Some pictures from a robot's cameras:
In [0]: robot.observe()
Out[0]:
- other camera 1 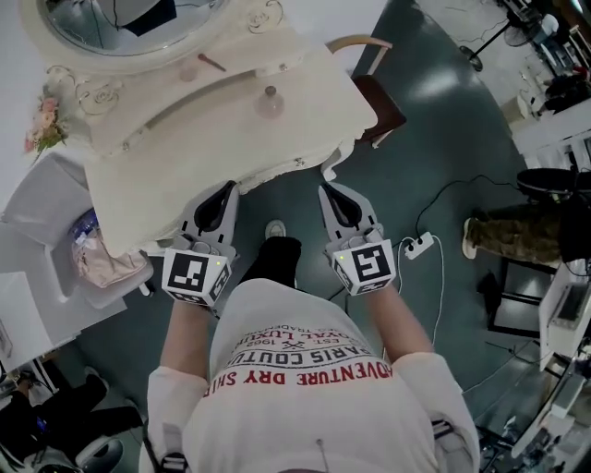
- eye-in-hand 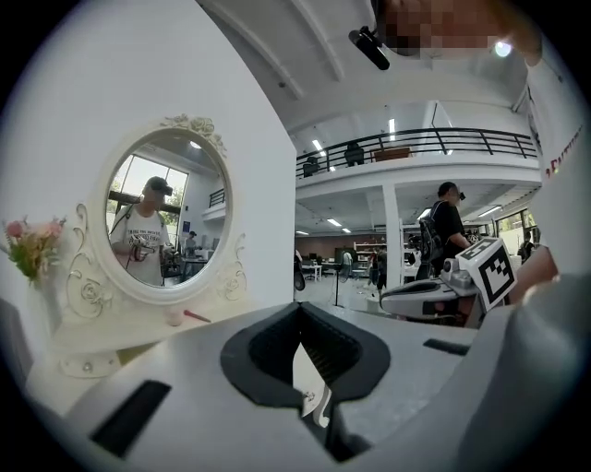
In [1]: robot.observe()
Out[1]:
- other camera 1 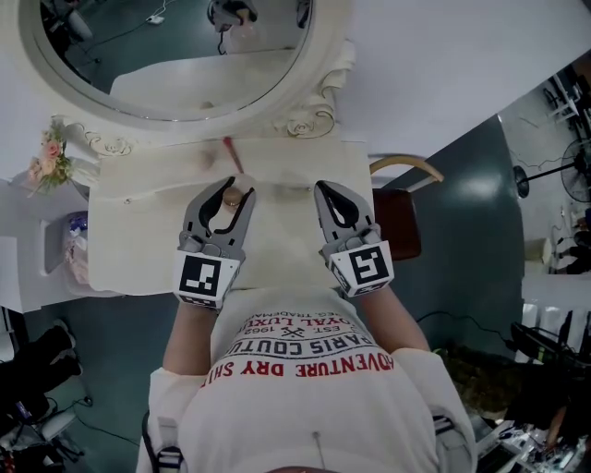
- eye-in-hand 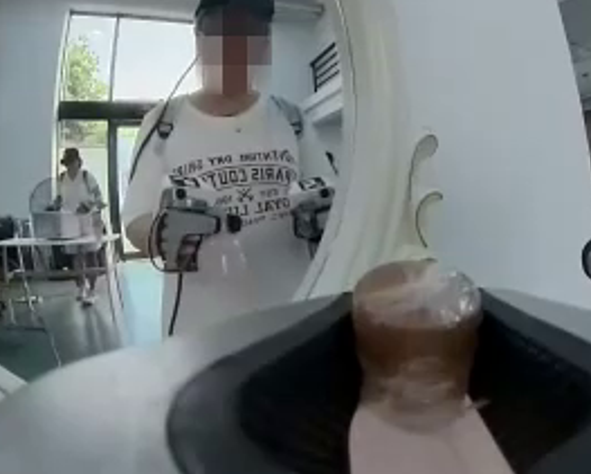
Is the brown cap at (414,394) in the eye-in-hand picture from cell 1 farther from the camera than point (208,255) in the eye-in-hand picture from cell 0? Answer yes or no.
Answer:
no
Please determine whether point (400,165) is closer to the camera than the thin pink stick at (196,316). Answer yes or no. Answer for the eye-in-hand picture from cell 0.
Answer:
no
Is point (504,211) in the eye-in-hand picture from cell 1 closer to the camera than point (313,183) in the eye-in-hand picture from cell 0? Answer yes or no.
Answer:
yes
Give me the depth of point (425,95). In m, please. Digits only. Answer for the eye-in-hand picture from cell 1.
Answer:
0.34
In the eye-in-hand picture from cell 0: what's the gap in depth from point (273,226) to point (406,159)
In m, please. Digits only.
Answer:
1.17
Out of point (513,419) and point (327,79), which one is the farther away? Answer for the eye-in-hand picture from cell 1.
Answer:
point (327,79)
